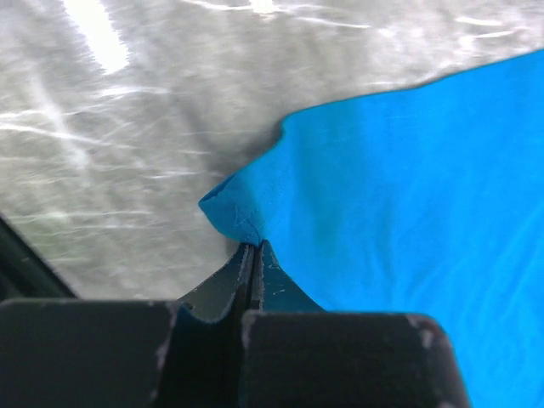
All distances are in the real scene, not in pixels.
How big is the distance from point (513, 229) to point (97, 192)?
286 mm

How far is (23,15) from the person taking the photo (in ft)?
0.422

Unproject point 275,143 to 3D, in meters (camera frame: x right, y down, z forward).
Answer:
(0.003, -0.033, 0.177)

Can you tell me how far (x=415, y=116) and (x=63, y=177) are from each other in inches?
7.40

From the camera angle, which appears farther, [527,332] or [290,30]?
[527,332]

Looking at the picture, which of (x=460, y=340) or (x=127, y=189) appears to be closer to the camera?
(x=127, y=189)

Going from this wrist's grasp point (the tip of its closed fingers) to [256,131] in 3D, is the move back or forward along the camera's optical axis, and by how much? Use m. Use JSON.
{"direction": "forward", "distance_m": 0.022}

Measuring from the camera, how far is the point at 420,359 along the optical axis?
0.100ft

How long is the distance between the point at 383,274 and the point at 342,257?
0.131 ft

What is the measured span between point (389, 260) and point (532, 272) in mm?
148

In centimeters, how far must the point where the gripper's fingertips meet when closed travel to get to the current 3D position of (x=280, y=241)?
6.0

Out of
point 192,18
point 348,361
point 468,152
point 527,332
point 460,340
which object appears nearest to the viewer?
point 348,361

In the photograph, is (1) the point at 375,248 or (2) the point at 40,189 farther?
(1) the point at 375,248

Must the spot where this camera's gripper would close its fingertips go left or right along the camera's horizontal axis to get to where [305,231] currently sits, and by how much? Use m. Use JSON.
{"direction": "right", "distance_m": 0.028}

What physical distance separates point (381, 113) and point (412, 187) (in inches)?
2.24

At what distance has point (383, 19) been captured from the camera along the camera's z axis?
15.7 cm

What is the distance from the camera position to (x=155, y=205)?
18.0 cm

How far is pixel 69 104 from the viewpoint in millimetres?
147

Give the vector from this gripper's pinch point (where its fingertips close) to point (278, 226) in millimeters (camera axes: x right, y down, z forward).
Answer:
(11, -5, 52)

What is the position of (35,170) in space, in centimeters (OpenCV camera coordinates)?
(-11.3, -1.7, 15.8)

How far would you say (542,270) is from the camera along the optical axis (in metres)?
0.284

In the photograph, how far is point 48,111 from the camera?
5.78 inches

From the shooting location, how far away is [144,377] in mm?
30

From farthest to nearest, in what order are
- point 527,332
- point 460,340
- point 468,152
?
point 527,332, point 460,340, point 468,152

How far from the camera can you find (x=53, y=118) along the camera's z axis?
149mm

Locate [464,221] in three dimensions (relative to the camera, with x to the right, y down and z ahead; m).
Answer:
(0.137, 0.011, 0.234)

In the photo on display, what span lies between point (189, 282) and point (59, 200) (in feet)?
0.288
